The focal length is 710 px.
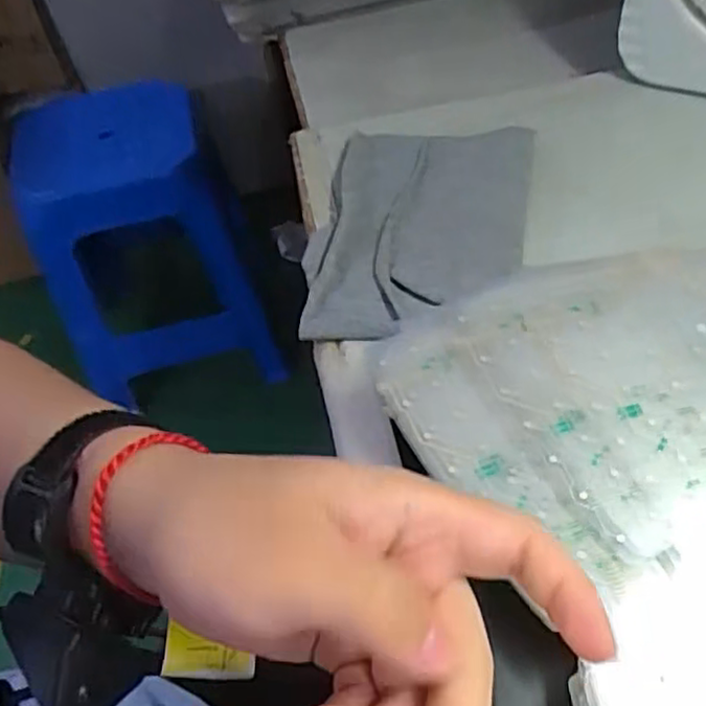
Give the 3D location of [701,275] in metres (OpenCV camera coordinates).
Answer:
(0.159, -0.035, 0.312)

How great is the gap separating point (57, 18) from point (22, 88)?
175 mm

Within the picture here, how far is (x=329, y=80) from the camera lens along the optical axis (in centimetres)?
56.2

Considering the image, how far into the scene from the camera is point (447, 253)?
1.267 ft

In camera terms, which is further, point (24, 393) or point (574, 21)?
point (574, 21)

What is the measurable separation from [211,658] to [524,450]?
16.3 cm

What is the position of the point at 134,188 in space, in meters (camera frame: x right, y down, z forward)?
(-0.314, -0.237, 1.110)

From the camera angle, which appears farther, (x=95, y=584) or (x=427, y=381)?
(x=427, y=381)

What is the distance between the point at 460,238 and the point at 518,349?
11.4 cm

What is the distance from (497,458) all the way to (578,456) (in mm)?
31

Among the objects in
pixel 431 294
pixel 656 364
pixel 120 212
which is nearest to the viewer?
pixel 656 364

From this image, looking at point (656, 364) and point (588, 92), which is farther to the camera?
point (588, 92)

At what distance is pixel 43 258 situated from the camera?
4.168ft

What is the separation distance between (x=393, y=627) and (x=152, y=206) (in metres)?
1.051

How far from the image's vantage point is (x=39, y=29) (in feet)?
4.555

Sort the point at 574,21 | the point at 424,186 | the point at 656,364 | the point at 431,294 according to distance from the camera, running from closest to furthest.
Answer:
1. the point at 656,364
2. the point at 431,294
3. the point at 424,186
4. the point at 574,21

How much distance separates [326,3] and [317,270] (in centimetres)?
31.7

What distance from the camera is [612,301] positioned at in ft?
1.001

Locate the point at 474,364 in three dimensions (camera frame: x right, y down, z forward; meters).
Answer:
(0.052, 0.005, 0.296)

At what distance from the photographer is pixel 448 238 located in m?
0.394

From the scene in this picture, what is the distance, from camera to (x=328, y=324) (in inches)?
14.70

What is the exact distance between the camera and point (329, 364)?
14.38 inches

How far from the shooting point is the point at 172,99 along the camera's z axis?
3.832ft
